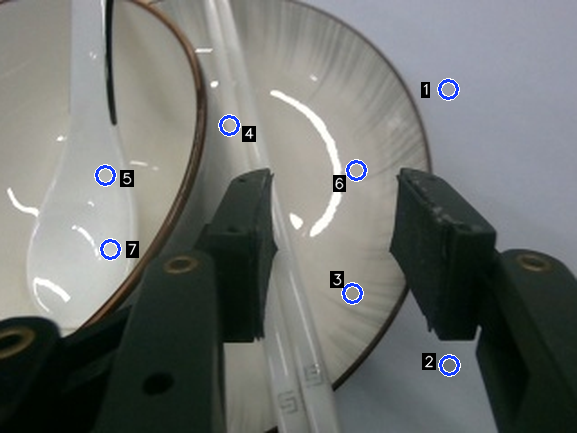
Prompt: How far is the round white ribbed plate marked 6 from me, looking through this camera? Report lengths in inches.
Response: 5.7 inches

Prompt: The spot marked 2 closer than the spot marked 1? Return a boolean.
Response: True

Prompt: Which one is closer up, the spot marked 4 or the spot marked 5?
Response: The spot marked 5

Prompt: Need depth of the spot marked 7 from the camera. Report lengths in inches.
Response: 5.2 inches

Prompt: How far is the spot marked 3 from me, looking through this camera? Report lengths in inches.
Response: 5.0 inches

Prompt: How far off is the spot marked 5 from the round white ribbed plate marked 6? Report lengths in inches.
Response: 3.4 inches

